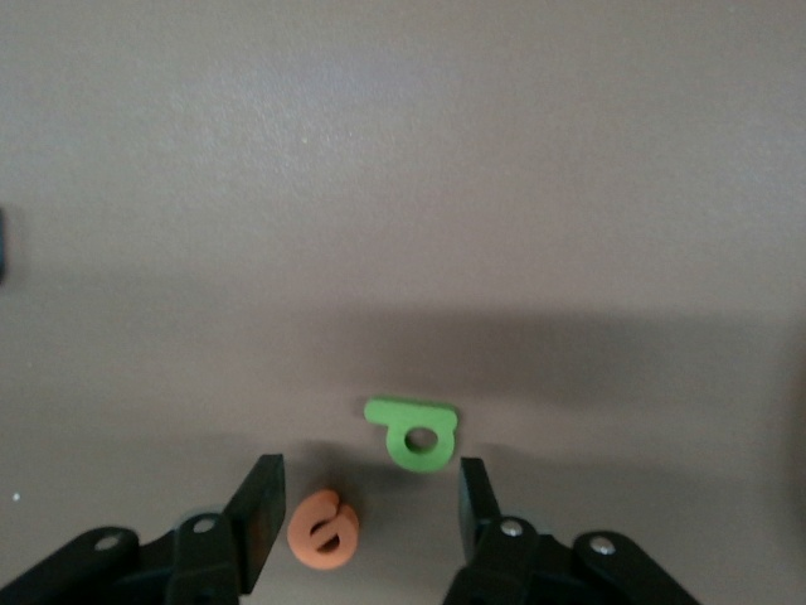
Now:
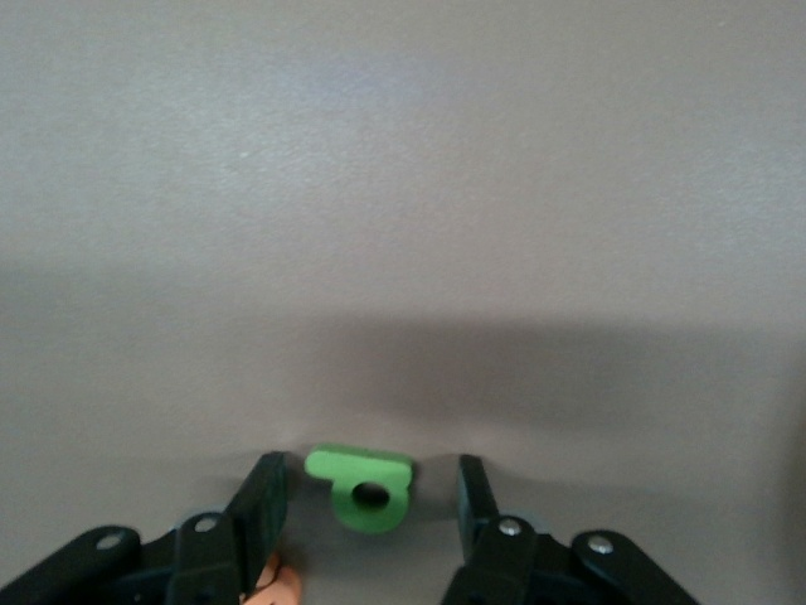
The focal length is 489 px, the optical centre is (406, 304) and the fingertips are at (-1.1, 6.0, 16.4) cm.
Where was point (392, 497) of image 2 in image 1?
[440, 439]
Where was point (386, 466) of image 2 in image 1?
[434, 413]
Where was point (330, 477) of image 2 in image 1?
[386, 422]
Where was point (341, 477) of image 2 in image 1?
[396, 422]
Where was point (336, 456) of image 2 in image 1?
[391, 405]
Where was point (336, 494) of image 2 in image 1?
[391, 438]
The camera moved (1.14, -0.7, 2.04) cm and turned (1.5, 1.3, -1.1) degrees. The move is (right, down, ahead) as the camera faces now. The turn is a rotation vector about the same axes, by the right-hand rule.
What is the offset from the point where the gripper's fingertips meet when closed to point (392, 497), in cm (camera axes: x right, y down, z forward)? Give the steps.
Match in image 1: (440, 439)
Lens distortion: small
With the camera's turn undone = (440, 439) rotated by (-1.5, -1.3, 1.1) degrees = (426, 453)
Parallax in y = 453 - 497 = -44 px
Pixels from centre = 453 - 304 = 149 px
Depth = (focal length * move down - pixels from centre * move ahead) / parallax = (489 * (-0.7) - 149 * 2.04) / (-44) = (-342.3 - 303.96) / (-44) = -646.26 / (-44) = 14.7 cm
Right of the camera = (x - centre x) * depth / focal length = (392 - 406) * 14.7 / 489 = -0.4 cm
Down from the camera = (y - centre y) * depth / focal length = (497 - 304) * 14.7 / 489 = 5.8 cm
Offset = (right, down, depth) - fingertips = (-0.4, 5.8, 14.7) - (-1.1, 6.0, 16.4) = (0.7, -0.2, -1.7) cm
Between the fingers? yes
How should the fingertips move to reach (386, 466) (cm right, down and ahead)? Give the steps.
Match in image 1: (434, 413)
Lens distortion: small
With the camera's turn undone = (434, 413) rotated by (-1.5, -1.3, 1.1) degrees = (421, 427)
Parallax in y = 427 - 466 = -39 px
Pixels from centre = 427 - 304 = 123 px
Depth = (focal length * move down - pixels from centre * move ahead) / parallax = (489 * (-0.7) - 123 * 2.04) / (-39) = (-342.3 - 250.92) / (-39) = -593.22 / (-39) = 15.2 cm
Right of the camera = (x - centre x) * depth / focal length = (386 - 406) * 15.2 / 489 = -0.6 cm
Down from the camera = (y - centre y) * depth / focal length = (466 - 304) * 15.2 / 489 = 5.0 cm
Offset = (right, down, depth) - fingertips = (-0.6, 5.0, 15.2) - (-1.1, 6.0, 16.4) = (0.5, -1.0, -1.2) cm
Between the fingers? maybe
